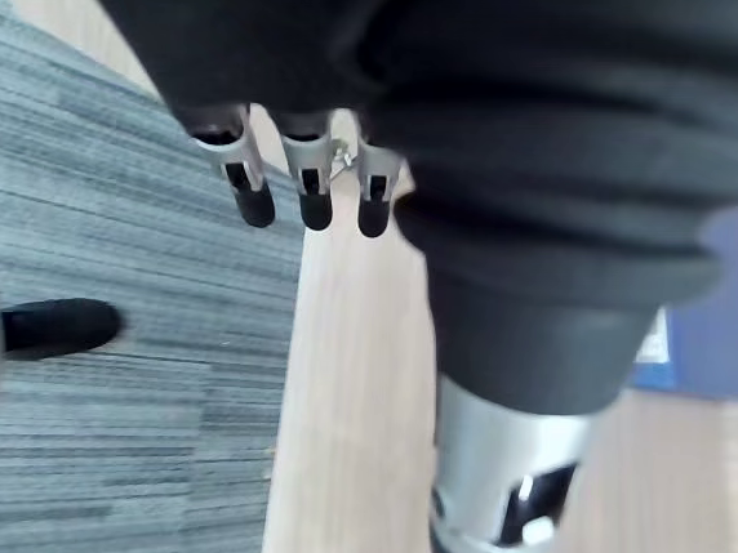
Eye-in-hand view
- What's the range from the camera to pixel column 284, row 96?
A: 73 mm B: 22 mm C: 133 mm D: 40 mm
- A
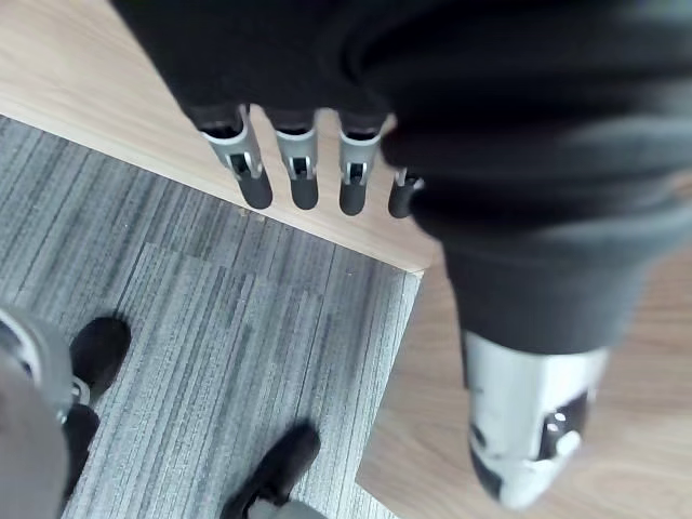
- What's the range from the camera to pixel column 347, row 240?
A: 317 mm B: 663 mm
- B
